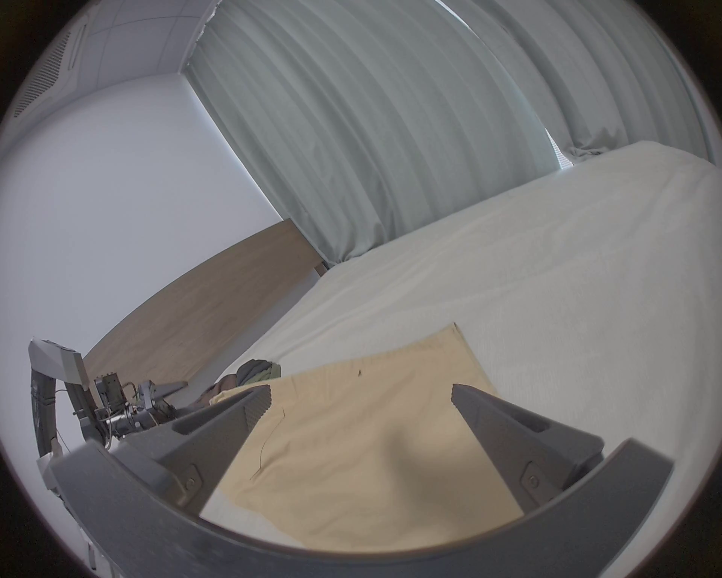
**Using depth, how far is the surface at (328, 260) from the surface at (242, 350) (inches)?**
30.8 in.

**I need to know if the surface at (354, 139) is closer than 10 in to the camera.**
No.

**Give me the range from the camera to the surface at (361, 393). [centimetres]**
24.7 cm.

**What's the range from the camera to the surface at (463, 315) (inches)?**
10.5 in.

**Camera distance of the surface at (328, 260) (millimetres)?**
1340 mm.

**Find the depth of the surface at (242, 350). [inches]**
33.8 in.

